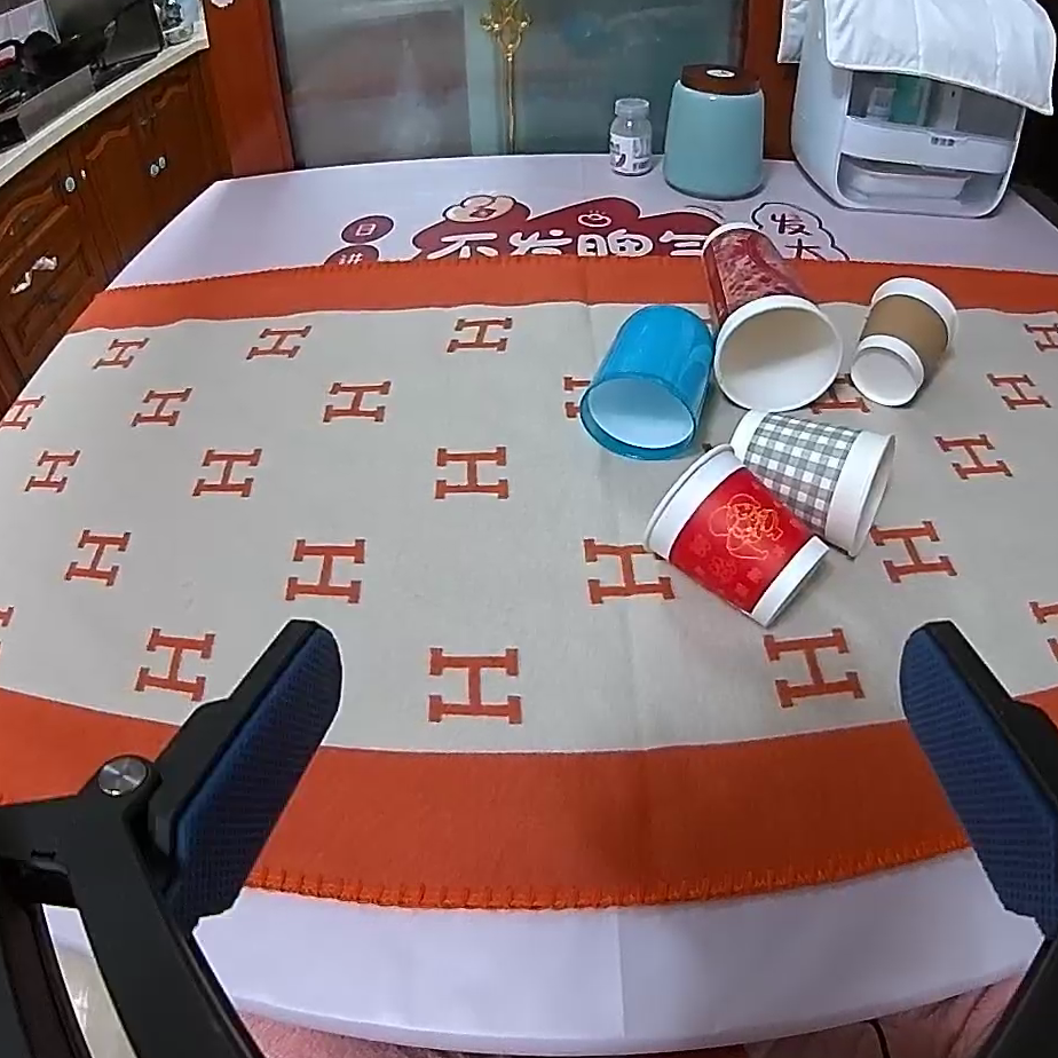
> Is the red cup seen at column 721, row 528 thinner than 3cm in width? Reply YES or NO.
NO
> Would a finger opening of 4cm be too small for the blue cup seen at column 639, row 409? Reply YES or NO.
YES
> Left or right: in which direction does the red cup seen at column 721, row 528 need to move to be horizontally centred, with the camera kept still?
left
